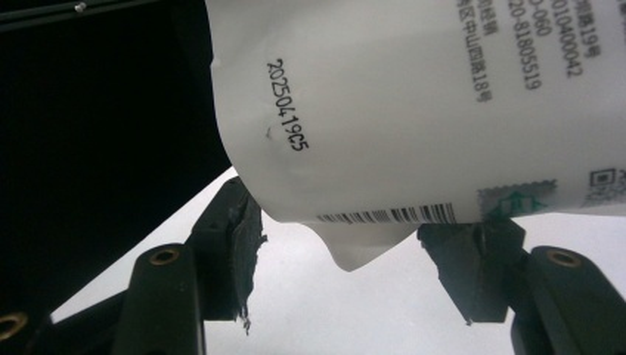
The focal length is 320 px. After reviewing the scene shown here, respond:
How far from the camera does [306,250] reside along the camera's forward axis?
259 millimetres

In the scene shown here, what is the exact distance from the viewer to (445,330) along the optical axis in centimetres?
16.8

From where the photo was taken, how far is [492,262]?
0.226 feet

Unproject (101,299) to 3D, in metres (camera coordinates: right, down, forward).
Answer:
(-0.197, 0.114, 0.296)

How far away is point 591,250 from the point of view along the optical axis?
0.18 m

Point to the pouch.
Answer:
(384, 111)

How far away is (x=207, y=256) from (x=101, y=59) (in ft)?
3.72

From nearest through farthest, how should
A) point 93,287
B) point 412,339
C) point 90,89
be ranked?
point 412,339
point 93,287
point 90,89

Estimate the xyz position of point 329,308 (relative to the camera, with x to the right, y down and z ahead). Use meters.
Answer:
(0.011, 0.084, 0.204)

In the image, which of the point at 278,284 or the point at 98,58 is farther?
the point at 98,58

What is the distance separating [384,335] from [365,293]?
0.03 meters

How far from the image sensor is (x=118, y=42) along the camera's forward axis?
3.207ft

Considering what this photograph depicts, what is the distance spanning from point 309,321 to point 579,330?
0.561ft

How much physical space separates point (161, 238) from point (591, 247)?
36.9cm

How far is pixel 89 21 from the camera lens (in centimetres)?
92.7

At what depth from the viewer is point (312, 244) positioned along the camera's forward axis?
0.863 feet

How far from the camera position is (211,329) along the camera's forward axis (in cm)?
22.0

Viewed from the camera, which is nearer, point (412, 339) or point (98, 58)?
point (412, 339)
